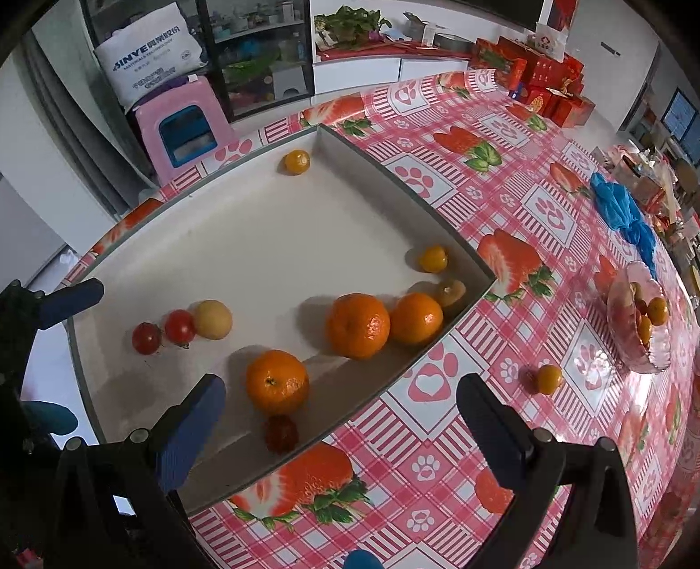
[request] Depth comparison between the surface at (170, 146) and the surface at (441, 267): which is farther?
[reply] surface at (170, 146)
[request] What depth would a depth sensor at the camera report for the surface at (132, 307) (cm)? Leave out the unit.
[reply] 18.1
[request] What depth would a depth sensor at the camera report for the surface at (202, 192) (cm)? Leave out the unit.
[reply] 20.3
